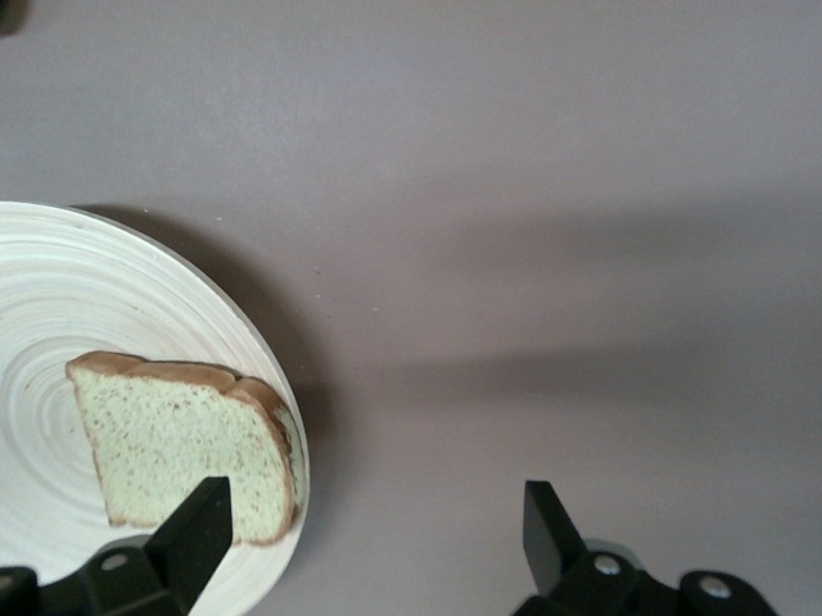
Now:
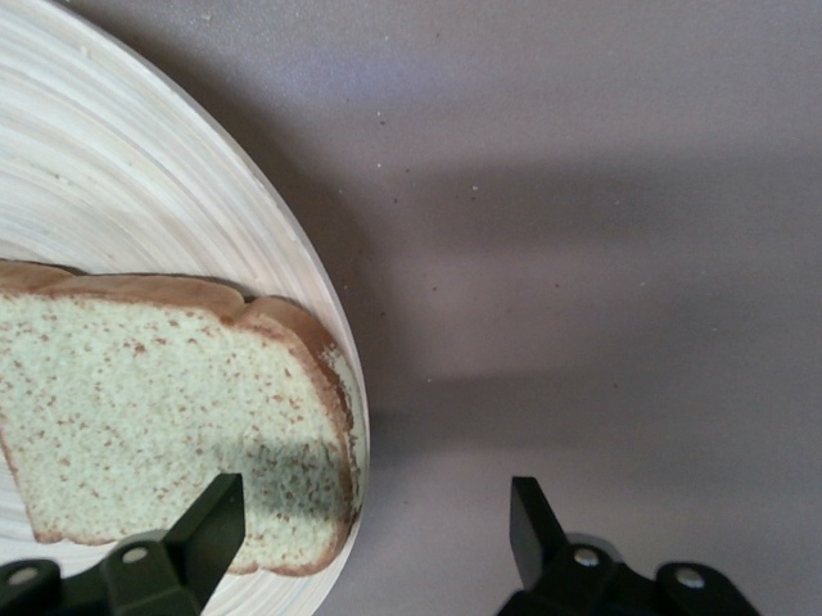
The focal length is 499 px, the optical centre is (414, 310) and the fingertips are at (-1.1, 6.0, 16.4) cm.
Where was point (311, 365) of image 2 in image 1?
[266, 418]
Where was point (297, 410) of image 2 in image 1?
[259, 443]
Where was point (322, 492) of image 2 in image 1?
[275, 491]
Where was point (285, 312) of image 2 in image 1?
[254, 388]
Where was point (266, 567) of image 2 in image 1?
[246, 541]
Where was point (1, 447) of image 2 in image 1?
[94, 463]
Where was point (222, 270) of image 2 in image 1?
[224, 361]
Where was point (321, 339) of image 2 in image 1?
[274, 403]
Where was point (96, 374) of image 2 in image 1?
[152, 420]
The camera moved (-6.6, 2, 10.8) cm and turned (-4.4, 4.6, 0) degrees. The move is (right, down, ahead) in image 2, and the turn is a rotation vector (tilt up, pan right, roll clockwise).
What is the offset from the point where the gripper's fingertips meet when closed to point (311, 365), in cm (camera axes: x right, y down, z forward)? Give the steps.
Same point in image 1: (266, 418)
Lens distortion: small
Without the rotation = (266, 418) rotated by (4.4, -4.6, 0) degrees = (224, 381)
Shift in x = 224 - 311 = -87 px
Pixels from centre = 224 - 414 = -190 px
Depth = (focal length × move right - pixels from centre × move ahead) / shift = (499 × (-6.6) - (-190) × 10.8) / (-87) = (-3293.4 - (-2052)) / (-87) = -1241.4 / (-87) = 14.3 cm
Right of the camera = (x - centre x) × depth / focal length = (311 - 414) × 14.3 / 499 = -3.0 cm
Down from the camera = (y - centre y) × depth / focal length = (365 - 310) × 14.3 / 499 = 1.6 cm
From the fingertips = (right, down, depth) - fingertips = (-3.0, 1.6, 14.3) - (-1.1, 6.0, 16.4) = (-1.9, -4.4, -2.1) cm
Between the fingers? no
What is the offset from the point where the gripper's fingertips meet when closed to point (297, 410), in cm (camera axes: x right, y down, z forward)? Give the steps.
Same point in image 1: (259, 443)
Lens distortion: small
Without the rotation = (259, 443) rotated by (4.4, -4.6, 0) degrees = (217, 406)
Shift in x = 217 - 297 = -80 px
Pixels from centre = 217 - 414 = -197 px
Depth = (focal length × move right - pixels from centre × move ahead) / shift = (499 × (-6.6) - (-197) × 10.8) / (-80) = (-3293.4 - (-2127.6)) / (-80) = -1165.8 / (-80) = 14.6 cm
Right of the camera = (x - centre x) × depth / focal length = (297 - 414) × 14.6 / 499 = -3.4 cm
Down from the camera = (y - centre y) × depth / focal length = (410 - 310) × 14.6 / 499 = 2.9 cm
From the fingertips = (right, down, depth) - fingertips = (-3.4, 2.9, 14.6) - (-1.1, 6.0, 16.4) = (-2.3, -3.1, -1.8) cm
Between the fingers? no
